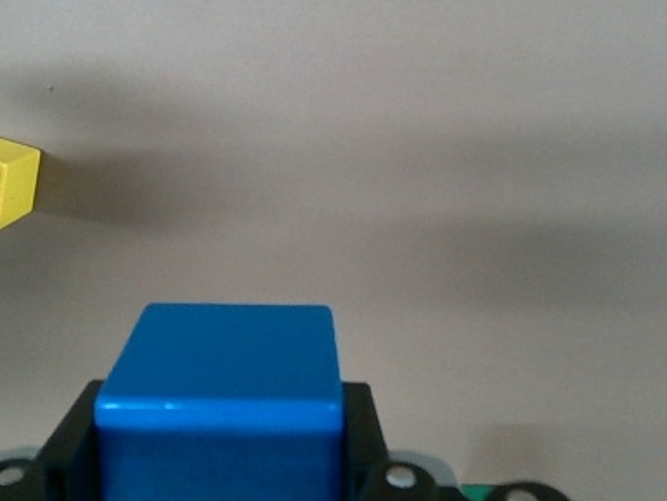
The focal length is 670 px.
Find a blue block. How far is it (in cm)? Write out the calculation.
Position in the image: (220, 399)
Endpoints: (101, 446), (340, 446)
Size in the image = 340 - 101 = 239 px
Physical size: about 4.6 cm
Distance = focal length * physical size / size in the image = 670 * 4.6 / 239 = 12.9 cm
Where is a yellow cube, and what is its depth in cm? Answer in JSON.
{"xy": [12, 163], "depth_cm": 44.5}
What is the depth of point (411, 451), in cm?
51.2
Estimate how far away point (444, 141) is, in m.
0.454
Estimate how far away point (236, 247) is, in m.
0.489
